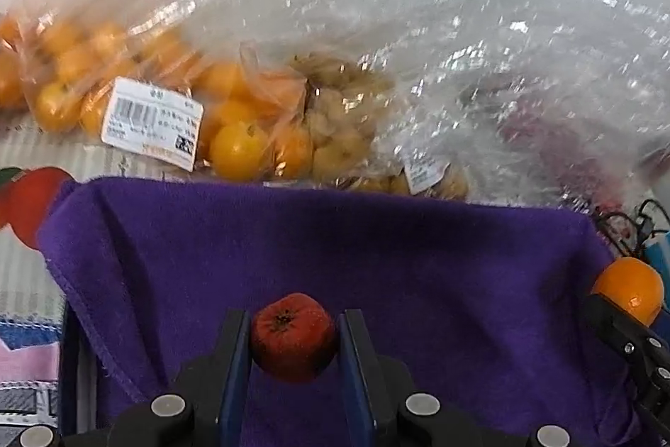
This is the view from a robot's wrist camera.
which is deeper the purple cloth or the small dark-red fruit purple cloth
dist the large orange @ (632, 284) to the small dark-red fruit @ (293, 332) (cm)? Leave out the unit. 16.9
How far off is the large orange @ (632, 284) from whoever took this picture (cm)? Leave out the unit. 16.0
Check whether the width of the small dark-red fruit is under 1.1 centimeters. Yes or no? no
